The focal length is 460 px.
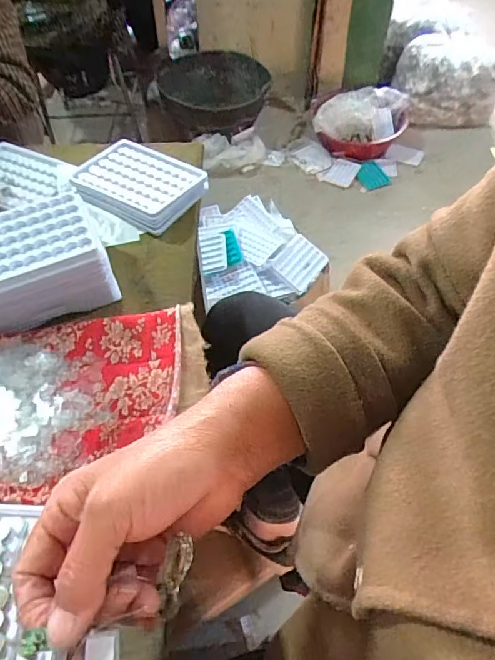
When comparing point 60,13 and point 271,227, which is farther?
point 60,13

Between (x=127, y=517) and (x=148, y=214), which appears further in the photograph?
(x=148, y=214)

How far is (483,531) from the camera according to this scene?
19.2 cm

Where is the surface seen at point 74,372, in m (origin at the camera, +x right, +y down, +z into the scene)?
(-0.143, 0.035, 0.384)

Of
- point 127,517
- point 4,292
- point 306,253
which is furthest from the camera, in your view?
point 306,253

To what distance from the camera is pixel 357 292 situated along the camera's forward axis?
30.8 centimetres

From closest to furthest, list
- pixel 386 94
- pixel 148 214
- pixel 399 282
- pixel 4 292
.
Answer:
pixel 399 282
pixel 4 292
pixel 148 214
pixel 386 94

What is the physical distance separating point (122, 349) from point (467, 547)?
290mm

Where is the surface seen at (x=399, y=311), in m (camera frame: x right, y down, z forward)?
(0.095, -0.012, 0.291)

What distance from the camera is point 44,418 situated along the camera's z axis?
0.357 meters

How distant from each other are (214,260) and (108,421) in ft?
2.043

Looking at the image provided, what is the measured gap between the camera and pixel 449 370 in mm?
213

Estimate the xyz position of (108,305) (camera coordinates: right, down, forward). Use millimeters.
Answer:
(-132, -23, 442)

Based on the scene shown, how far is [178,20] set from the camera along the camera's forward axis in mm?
2232

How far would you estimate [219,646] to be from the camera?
2.828ft

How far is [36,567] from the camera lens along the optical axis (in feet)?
0.735

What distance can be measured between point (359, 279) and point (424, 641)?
0.206 metres

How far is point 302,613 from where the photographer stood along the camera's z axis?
35.6 cm

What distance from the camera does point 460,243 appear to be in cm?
26.8

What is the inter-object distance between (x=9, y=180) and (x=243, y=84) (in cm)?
174.9

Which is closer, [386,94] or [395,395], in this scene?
[395,395]

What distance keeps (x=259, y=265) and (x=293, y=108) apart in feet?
4.389

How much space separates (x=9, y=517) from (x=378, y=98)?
1856 millimetres
